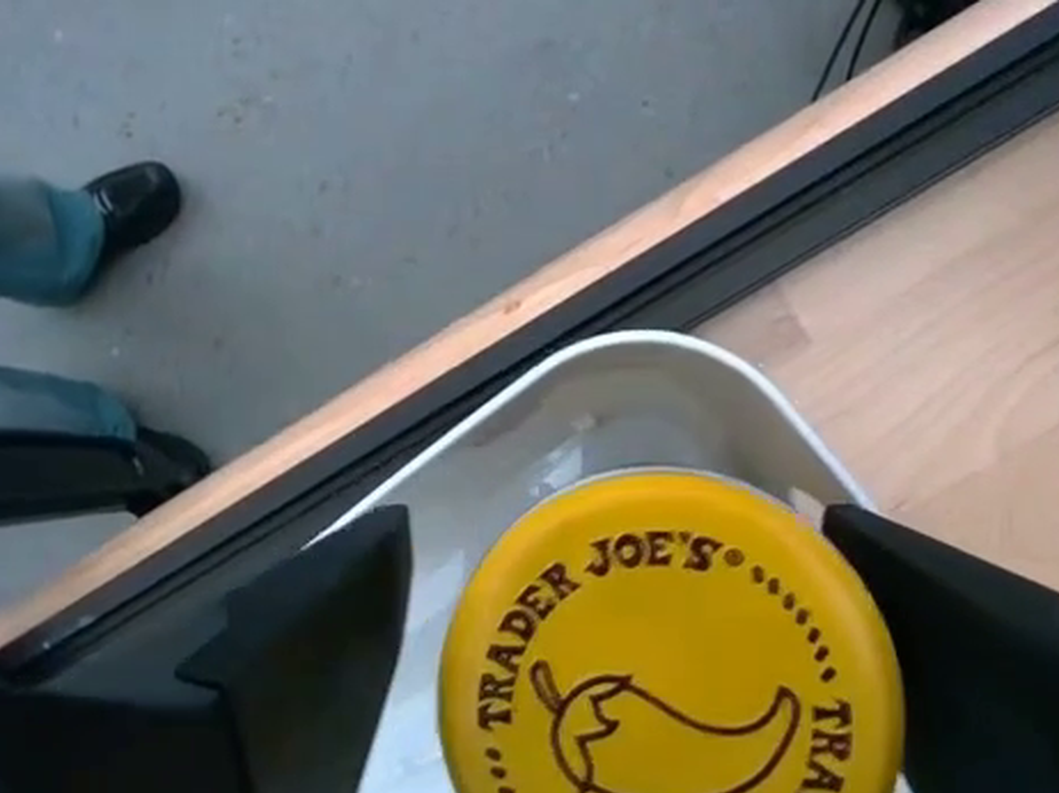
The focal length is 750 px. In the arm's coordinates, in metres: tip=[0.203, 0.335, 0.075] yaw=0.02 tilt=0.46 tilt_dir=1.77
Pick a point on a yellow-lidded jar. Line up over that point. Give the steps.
Yellow-lidded jar: pixel (668, 649)
Where the gripper would land: (613, 549)
Offset right in the image ≈ 0.005 m
Offset up in the image ≈ -0.008 m
Image right, in the arm's axes = (cos(yaw), sin(yaw)) = (cos(0.02), sin(0.02)) = (1.000, 0.020)
Image up, in the arm's axes = (-sin(yaw), cos(yaw)) = (-0.020, 1.000)
Move = offset right × image right + offset up × image up = 0.005 × (1.000, 0.020) + (-0.008) × (-0.020, 1.000) = (0.005, -0.008) m
Goal = tip + move = (0.203, 0.335) + (0.005, -0.008) = (0.208, 0.327) m
Length of the move = √(0.005² + (-0.008)²) = 0.009 m
Lined up before the move (within 0.02 m)? 0.009 < 0.02, so yes
